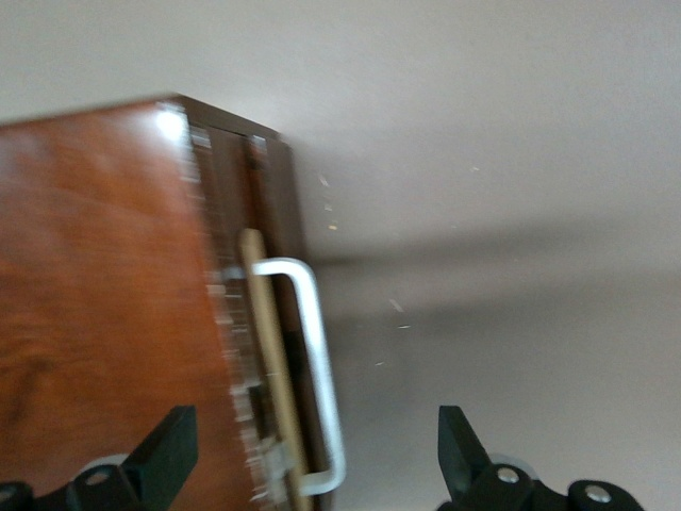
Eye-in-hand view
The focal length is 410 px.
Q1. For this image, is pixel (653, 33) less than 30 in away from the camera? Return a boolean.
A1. True

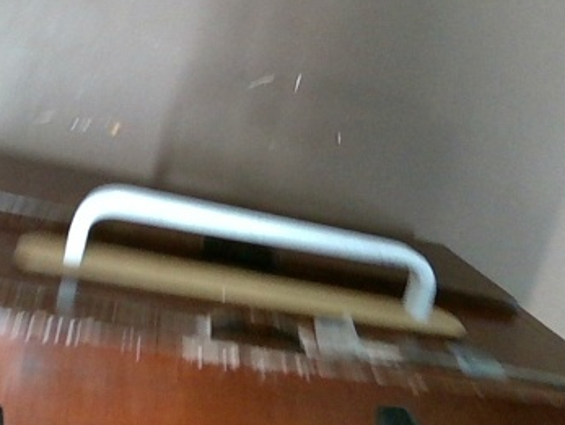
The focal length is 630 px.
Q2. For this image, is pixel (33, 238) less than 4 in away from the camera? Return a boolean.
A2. False

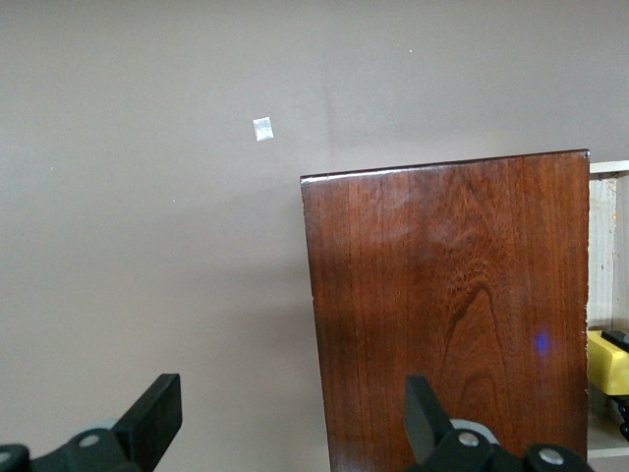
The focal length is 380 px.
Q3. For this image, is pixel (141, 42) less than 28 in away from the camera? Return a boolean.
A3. True

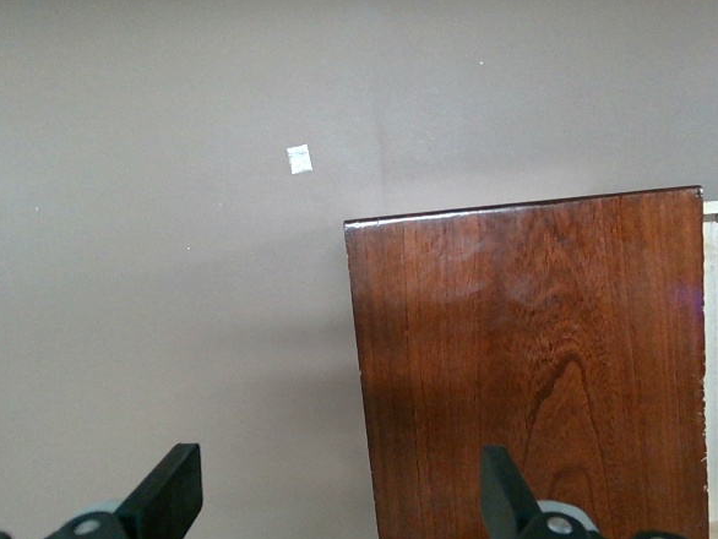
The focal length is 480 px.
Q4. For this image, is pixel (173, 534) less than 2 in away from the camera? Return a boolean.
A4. False

